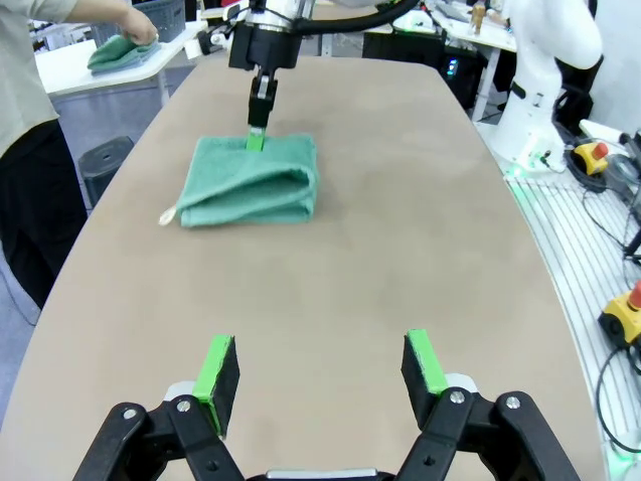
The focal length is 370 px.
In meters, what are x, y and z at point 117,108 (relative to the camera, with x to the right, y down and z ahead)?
(-1.669, -1.096, 2.551)

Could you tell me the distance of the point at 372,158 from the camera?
53.0 cm

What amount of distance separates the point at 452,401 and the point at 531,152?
0.83m

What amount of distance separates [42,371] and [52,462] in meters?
0.10

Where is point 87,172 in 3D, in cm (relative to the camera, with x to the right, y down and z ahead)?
(-95.0, -28.1, 126.1)

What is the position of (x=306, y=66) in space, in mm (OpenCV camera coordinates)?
(-33, -405, 788)

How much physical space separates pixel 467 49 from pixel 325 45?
978 millimetres

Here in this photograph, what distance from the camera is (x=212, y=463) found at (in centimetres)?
7.5

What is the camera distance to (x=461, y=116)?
0.65 m

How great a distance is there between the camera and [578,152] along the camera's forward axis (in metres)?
0.80

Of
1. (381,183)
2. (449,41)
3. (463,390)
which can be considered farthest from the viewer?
(449,41)

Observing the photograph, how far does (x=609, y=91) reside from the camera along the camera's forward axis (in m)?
2.21

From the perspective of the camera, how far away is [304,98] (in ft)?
2.18

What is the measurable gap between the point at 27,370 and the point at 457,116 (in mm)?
781

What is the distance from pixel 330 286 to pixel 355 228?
0.09 meters

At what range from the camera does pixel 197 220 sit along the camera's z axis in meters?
0.41

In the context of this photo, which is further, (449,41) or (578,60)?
(449,41)

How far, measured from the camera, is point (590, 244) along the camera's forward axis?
2.065ft

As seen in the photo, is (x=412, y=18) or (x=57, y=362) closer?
(x=57, y=362)

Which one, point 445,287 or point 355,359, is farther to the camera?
point 445,287

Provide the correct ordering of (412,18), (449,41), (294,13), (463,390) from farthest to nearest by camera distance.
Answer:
(449,41) > (412,18) > (294,13) > (463,390)

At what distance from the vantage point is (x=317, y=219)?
43.6cm

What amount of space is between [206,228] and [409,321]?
0.829ft
